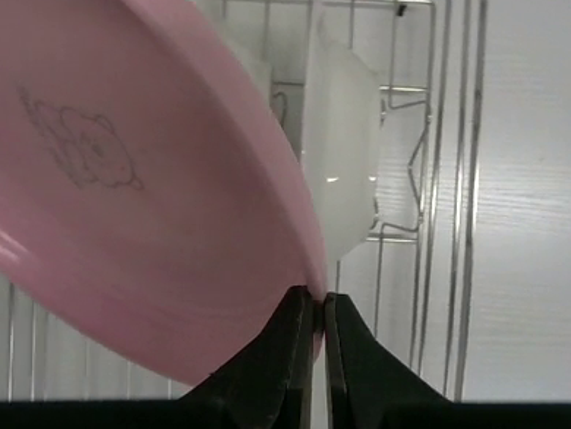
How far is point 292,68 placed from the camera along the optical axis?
43.3 centimetres

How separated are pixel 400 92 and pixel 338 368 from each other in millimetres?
362

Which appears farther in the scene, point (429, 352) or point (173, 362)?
point (429, 352)

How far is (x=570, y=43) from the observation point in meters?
0.422

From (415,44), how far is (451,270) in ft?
0.567

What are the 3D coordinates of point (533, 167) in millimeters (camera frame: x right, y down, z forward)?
(189, -36, 428)

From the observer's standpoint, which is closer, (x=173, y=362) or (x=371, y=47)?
(x=173, y=362)

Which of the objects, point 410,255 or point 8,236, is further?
point 410,255

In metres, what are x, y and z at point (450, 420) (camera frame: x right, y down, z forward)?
(0.010, 0.012, 0.033)

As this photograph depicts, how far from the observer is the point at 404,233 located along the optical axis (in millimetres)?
434

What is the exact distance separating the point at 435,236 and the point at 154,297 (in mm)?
270

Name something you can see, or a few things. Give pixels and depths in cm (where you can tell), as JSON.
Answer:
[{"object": "rack", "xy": [472, 81]}, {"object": "plain white plate", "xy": [346, 147], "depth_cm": 27.7}]

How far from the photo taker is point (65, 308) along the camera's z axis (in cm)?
23.3

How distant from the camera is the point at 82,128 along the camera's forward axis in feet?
0.562

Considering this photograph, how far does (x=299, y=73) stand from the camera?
0.433m

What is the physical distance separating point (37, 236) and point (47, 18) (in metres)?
0.107

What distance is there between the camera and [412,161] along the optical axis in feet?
1.403

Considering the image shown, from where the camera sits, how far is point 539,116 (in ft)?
1.396
